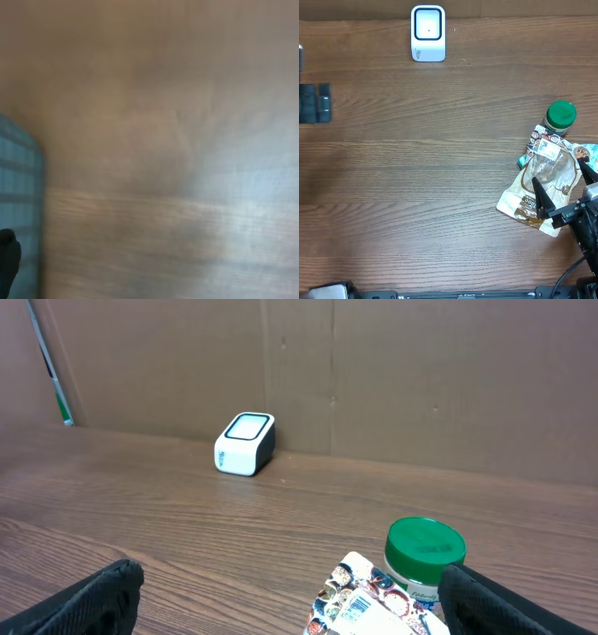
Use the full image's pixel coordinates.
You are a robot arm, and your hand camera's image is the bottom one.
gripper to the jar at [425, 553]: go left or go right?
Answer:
Hmm, right.
